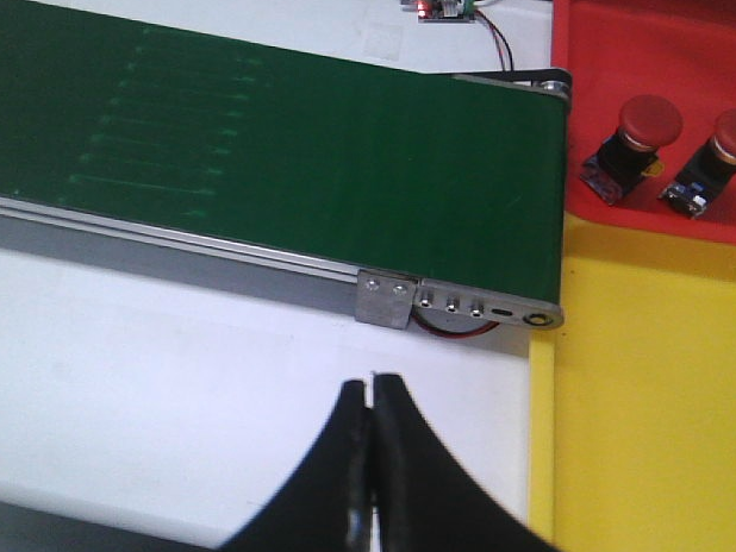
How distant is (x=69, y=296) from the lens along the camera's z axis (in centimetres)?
37.6

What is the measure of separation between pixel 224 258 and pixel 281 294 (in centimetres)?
6.1

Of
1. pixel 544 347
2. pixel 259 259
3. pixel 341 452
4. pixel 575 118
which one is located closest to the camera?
pixel 341 452

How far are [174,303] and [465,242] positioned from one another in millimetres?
189

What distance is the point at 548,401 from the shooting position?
339mm

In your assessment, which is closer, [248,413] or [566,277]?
[248,413]

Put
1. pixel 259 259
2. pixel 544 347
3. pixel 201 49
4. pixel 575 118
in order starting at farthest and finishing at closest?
pixel 575 118
pixel 201 49
pixel 544 347
pixel 259 259

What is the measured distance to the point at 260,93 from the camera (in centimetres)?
36.8

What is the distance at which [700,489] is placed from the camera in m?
0.344

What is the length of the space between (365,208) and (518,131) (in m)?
0.114

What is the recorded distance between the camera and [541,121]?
0.371 m

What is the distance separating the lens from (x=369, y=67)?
15.06 inches

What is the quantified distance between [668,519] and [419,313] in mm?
182

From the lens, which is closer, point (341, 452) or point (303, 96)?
point (341, 452)

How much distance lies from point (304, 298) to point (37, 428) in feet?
0.558

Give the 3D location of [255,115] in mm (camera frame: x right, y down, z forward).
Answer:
(-69, -99, 360)

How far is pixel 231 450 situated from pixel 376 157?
0.191 m

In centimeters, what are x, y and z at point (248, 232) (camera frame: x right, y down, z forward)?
(-6.6, -2.4, 32.4)

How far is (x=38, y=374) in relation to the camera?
1.160 feet

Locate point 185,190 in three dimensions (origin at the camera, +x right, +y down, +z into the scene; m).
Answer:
(-0.104, -0.048, 0.333)

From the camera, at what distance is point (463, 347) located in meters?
0.376

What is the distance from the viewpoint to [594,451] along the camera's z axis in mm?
350

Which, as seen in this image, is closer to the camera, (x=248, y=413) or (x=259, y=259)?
(x=259, y=259)
